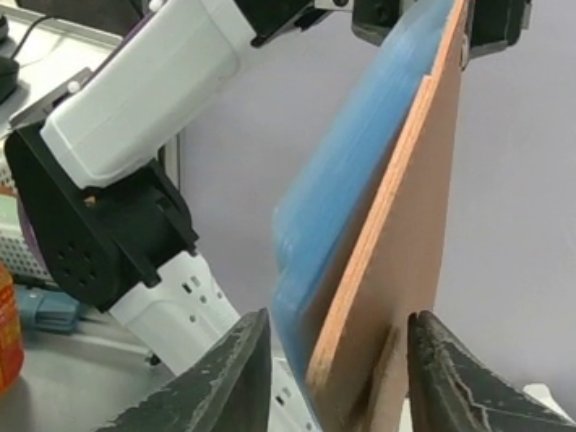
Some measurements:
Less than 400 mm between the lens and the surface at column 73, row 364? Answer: no
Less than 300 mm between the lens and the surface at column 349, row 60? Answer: no
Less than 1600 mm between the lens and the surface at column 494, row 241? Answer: yes
